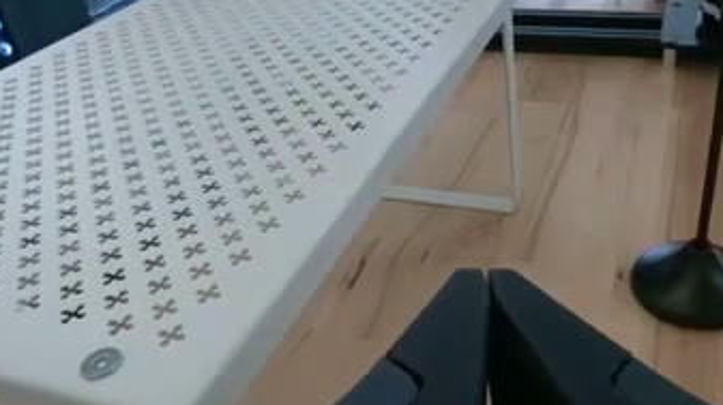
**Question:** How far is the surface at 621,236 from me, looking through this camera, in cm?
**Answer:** From the lens, the surface at 621,236 is about 43.7 cm away.

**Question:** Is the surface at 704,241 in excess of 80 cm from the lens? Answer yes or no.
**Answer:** No

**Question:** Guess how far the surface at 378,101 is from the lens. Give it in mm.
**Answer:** The surface at 378,101 lies at roughly 283 mm from the camera.

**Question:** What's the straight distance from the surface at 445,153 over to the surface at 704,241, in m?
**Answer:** distance from the surface at 445,153 to the surface at 704,241 is roughly 0.235 m

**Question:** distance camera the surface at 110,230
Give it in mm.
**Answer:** From where the picture was taken, the surface at 110,230 is about 229 mm away.

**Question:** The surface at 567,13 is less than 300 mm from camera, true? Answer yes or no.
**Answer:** No

